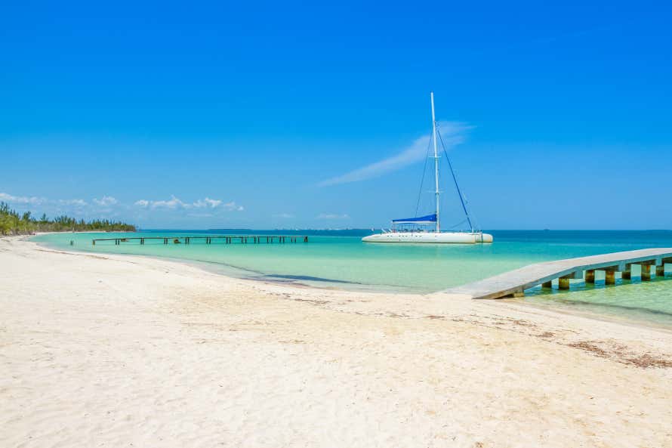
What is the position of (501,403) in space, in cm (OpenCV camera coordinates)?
(189, 204, 504)

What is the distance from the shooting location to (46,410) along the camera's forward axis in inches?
167

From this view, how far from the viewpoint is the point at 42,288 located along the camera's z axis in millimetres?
11625

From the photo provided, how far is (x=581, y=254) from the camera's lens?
40.5 m

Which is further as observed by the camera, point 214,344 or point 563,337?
point 563,337

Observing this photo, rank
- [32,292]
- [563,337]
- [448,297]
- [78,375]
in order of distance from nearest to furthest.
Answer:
[78,375]
[563,337]
[32,292]
[448,297]

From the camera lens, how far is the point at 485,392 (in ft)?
17.6

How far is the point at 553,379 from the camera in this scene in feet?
19.3

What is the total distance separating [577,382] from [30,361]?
7.00 meters

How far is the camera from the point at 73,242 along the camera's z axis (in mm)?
58906

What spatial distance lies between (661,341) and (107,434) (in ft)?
31.2

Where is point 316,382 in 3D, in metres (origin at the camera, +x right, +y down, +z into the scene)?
(-0.24, 1.97, 5.48)

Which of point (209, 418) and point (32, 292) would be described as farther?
point (32, 292)

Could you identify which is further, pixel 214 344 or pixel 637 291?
pixel 637 291

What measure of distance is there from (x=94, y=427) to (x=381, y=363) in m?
3.73

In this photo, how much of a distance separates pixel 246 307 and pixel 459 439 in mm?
7480

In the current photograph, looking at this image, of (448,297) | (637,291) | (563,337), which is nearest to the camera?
(563,337)

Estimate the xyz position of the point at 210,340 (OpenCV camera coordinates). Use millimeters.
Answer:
(-2058, 1903, 7242)

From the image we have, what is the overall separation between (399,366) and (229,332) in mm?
3222

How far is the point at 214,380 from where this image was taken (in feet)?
17.6

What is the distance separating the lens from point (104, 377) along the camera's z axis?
5.20 meters

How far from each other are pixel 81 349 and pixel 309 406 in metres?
3.58

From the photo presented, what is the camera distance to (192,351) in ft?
21.4
